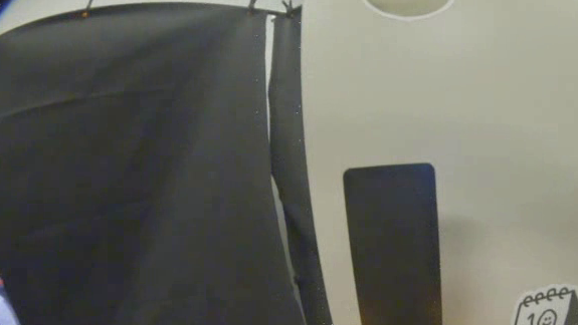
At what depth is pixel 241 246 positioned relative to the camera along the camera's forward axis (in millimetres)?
1156

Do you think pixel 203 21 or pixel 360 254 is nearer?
pixel 360 254

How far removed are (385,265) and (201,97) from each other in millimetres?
1184

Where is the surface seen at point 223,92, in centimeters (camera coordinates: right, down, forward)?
(-26.5, -30.8, 123.7)

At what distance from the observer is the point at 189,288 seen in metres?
0.997

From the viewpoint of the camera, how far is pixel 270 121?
134.5 cm

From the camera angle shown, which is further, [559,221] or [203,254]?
[203,254]

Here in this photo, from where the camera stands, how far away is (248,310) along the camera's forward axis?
109.6cm

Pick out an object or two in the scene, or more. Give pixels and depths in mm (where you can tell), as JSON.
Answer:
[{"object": "black cloth", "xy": [116, 182]}, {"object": "handle", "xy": [392, 292], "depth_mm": 103}, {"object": "door", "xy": [558, 151], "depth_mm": 111}, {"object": "calendar sticker", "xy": [545, 318]}]

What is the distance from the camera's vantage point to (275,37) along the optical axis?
55.42 inches

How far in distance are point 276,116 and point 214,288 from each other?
769 mm

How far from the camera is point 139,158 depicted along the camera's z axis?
1.010m

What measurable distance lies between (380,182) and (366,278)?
0.039 meters

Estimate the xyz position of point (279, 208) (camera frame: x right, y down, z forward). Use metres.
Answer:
(-0.038, 0.200, 1.282)

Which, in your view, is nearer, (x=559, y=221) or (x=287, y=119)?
(x=559, y=221)

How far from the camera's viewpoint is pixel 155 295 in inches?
36.32

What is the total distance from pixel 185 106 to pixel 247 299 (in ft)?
2.667

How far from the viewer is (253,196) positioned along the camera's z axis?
122.8cm
